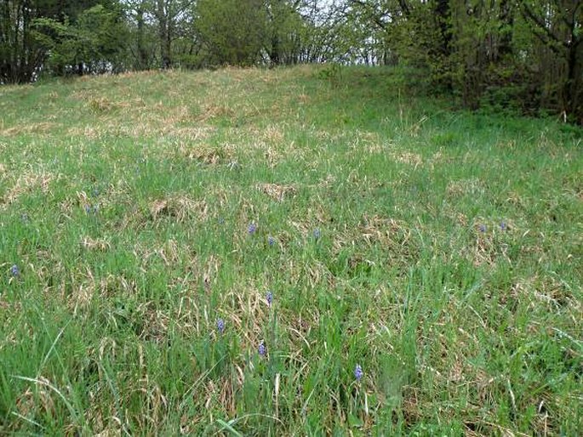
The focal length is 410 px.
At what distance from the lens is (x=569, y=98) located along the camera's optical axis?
7590 millimetres

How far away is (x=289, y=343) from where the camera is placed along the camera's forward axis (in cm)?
184

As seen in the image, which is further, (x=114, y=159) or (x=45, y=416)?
(x=114, y=159)

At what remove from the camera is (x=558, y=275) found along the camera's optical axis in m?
2.46

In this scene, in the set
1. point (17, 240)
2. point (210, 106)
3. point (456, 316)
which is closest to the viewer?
point (456, 316)

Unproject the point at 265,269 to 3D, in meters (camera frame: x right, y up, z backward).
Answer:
(-0.16, -0.30, -2.41)

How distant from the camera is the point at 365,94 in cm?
1066

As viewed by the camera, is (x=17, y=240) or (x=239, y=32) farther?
(x=239, y=32)

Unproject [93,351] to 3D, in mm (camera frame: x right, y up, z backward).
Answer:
(-829, -557, -1696)

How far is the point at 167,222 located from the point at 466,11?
7870mm

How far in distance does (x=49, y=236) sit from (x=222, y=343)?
5.69 ft

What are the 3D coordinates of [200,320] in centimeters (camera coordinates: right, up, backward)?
(-43, -48, -192)

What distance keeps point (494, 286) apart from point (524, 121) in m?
6.30

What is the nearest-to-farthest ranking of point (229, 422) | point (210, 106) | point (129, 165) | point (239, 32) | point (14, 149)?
point (229, 422), point (129, 165), point (14, 149), point (210, 106), point (239, 32)

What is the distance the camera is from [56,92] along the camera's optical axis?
1450 cm

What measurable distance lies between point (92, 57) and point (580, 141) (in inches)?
754

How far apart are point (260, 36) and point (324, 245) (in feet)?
73.2

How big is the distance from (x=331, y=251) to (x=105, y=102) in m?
10.6

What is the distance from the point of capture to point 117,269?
7.74ft

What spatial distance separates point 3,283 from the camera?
7.17 ft

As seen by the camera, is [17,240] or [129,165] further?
[129,165]

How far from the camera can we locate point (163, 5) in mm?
25625

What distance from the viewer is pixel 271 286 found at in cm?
224
